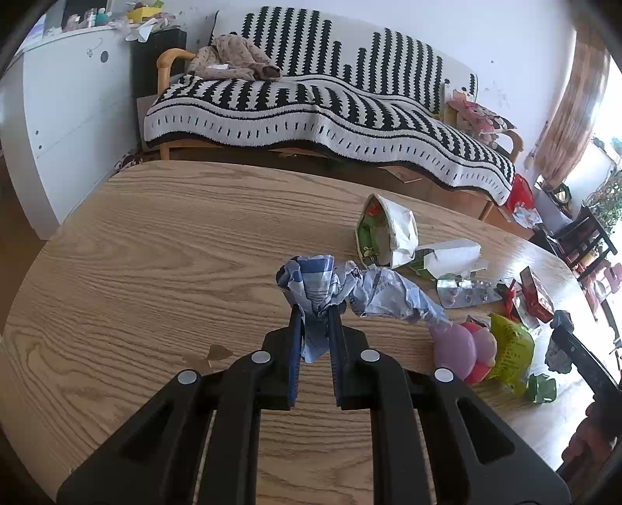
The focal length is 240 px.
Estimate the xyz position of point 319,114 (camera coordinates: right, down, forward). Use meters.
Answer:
(0.024, -0.444, 0.679)

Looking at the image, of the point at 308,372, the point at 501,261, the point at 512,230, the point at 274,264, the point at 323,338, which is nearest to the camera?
the point at 323,338

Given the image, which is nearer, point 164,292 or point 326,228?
point 164,292

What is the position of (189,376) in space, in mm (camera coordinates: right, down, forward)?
(-40, 40, 63)

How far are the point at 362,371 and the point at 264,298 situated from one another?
14.5 centimetres

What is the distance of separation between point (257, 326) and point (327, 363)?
6.4 cm

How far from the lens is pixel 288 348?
82 millimetres

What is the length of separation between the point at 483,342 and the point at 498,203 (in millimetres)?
1168

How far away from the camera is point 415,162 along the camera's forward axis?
0.81 meters

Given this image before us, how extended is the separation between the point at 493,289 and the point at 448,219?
0.489 ft

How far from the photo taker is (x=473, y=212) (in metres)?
1.26

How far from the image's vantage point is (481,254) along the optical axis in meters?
0.31

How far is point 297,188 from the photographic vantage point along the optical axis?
325 mm

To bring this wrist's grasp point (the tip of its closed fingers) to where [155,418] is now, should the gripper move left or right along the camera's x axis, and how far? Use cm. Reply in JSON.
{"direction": "left", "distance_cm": 4.4}

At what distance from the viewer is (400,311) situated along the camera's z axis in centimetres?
13.2

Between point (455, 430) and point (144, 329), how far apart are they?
0.21 m

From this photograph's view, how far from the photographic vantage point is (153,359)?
144mm

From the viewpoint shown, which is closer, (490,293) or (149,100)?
(490,293)

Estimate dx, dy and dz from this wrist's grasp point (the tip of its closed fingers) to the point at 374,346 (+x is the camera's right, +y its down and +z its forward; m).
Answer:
(0.054, 0.047, 0.060)

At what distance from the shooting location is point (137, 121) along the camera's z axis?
99.3 cm

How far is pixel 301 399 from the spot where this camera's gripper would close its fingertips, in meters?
0.08

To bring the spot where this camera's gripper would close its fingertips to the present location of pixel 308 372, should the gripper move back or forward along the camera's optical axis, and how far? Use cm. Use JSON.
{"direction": "forward", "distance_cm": 3.7}

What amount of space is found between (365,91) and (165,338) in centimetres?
130.3

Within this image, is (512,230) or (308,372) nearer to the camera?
(308,372)

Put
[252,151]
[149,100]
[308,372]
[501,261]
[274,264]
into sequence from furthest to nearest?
[149,100]
[252,151]
[501,261]
[274,264]
[308,372]

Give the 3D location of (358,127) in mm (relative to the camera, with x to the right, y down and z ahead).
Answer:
(157, -421, 717)

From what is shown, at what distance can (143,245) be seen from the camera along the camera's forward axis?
0.702 feet
